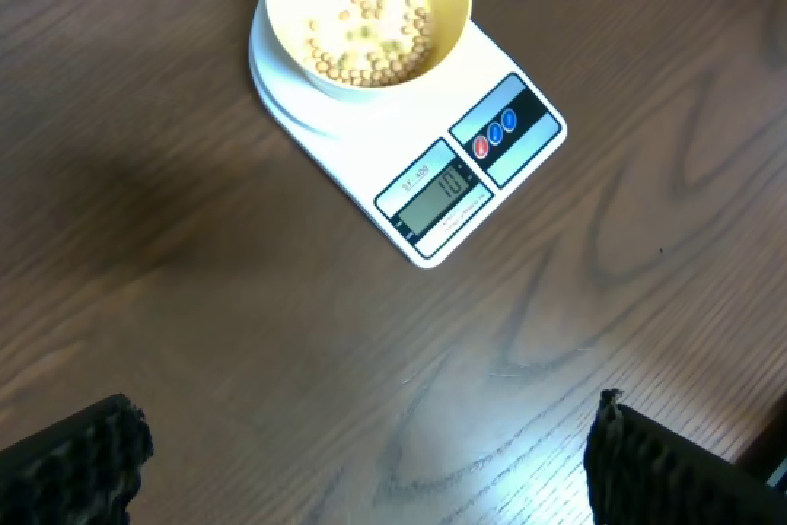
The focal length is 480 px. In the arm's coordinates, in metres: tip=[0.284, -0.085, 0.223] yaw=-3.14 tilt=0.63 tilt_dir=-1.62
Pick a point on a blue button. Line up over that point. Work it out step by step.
Blue button: pixel (499, 129)
Where the gripper would land: (355, 370)
Offset right in the picture ≈ 0.098 m
Offset up in the picture ≈ 0.169 m
Picture right, in the arm's axes = (cos(yaw), sin(yaw)) = (cos(-3.14), sin(-3.14)) = (-1.000, -0.002)
Picture up, in the arm's axes = (-sin(yaw), cos(yaw)) = (0.002, -1.000)
Move = offset right * picture right + offset up * picture up = 0.098 * (-1.000, -0.002) + 0.169 * (0.002, -1.000) = (-0.098, -0.169) m
Target = tip + move = (0.284, -0.085) + (-0.098, -0.169) = (0.186, -0.254) m
Length of the move = sqrt((-0.098)^2 + (-0.169)^2) = 0.195 m
Lined up before moving (within 0.02 m)? 0.195 >= 0.02, so no
